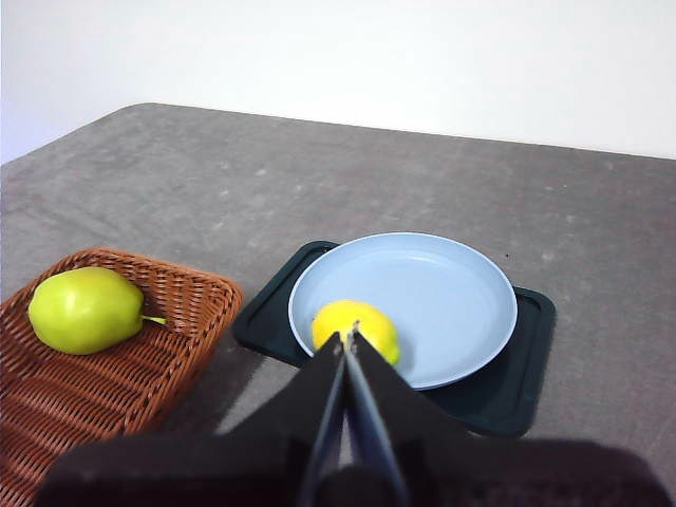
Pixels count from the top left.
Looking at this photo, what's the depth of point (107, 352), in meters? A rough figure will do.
Approximately 0.43 meters

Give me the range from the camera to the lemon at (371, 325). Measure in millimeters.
Approximately 363 millimeters

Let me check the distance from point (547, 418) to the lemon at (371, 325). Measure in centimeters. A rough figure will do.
Approximately 15 centimeters

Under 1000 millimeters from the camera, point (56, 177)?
Yes

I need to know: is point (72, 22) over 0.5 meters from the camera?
Yes

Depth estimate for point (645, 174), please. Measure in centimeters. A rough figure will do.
Approximately 62 centimeters

